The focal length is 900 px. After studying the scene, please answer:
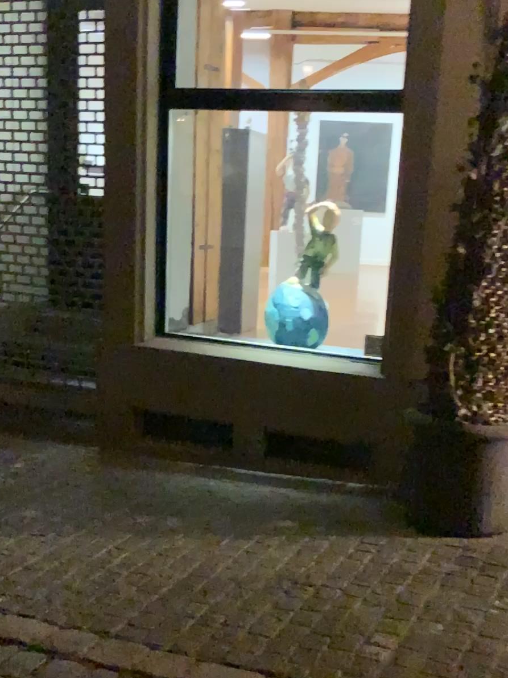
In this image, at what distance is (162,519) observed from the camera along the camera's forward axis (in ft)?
13.6

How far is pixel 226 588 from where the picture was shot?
343 centimetres

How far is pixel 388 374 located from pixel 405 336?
9.1 inches

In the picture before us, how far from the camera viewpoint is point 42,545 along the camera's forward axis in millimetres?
3865

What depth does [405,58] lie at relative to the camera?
4.50 m

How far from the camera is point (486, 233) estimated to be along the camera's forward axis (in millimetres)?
3879

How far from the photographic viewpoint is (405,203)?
15.2ft

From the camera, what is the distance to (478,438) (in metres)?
3.87

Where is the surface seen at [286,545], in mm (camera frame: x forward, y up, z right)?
(3804, -881, 138)

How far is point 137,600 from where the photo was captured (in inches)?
132

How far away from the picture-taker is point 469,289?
395 cm

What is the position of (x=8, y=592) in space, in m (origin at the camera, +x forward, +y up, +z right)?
(3.42, -0.97, -0.93)

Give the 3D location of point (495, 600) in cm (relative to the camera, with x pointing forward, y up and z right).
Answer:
(326, -97, 89)
